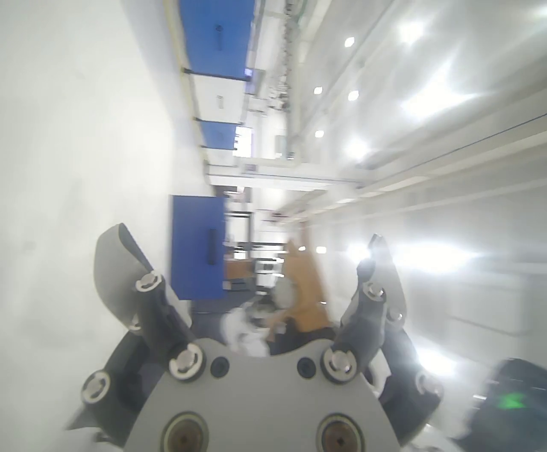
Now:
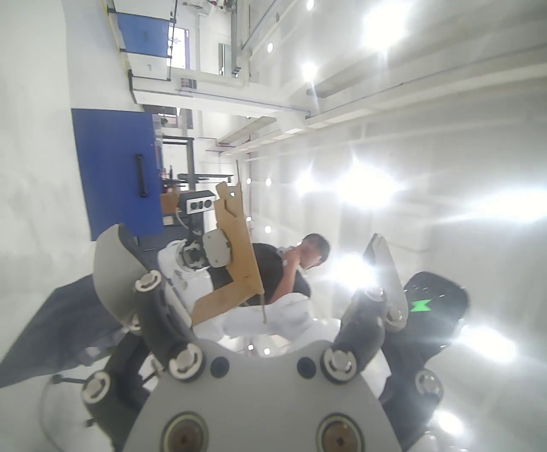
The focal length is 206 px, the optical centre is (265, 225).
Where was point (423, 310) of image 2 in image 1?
[517, 408]
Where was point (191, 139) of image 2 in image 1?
[252, 213]
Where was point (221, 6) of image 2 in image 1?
[279, 108]
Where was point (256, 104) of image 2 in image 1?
[308, 179]
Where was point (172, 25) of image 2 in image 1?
[240, 125]
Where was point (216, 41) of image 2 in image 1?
[274, 134]
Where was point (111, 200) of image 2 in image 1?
[187, 266]
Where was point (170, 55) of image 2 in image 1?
[236, 148]
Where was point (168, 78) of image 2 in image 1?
[235, 165]
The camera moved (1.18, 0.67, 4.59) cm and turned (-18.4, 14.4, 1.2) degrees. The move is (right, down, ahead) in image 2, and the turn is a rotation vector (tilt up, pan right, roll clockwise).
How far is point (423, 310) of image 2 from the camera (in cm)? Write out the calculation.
Same point in image 1: (517, 408)
Lens distortion: too large to triangulate
Estimated depth ≈ 50.8 cm
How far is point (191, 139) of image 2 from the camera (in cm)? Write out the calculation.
Same point in image 1: (252, 213)
Lens distortion: small
With the camera's turn undone = (252, 213) rotated by (18.4, -14.4, -1.2) degrees = (193, 141)
Parallax in x = 193 − 191 = 2 px, too small to triangulate
Estimated depth ≈ 185.9 cm
